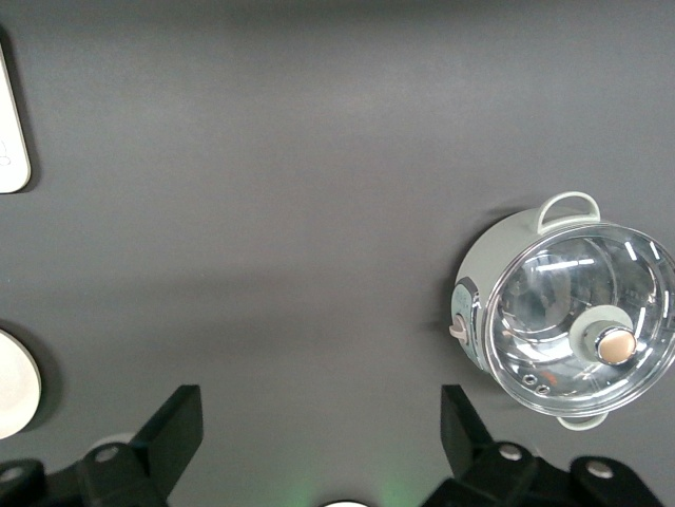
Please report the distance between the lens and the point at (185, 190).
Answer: 0.558 m
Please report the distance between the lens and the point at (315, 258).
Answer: 0.585 m
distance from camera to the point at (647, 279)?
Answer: 0.496 m
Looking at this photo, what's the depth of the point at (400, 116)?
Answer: 0.539 m
